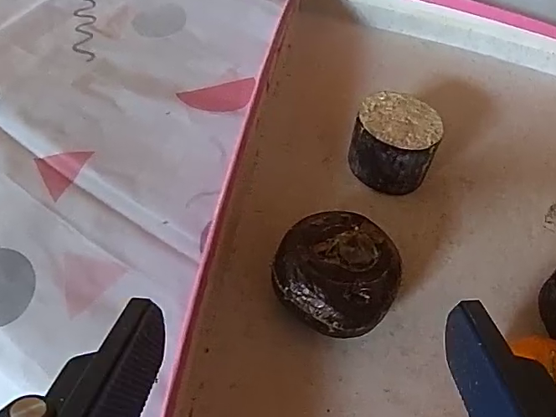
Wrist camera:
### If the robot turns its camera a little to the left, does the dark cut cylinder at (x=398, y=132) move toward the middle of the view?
no

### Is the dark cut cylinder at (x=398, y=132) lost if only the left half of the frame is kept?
yes

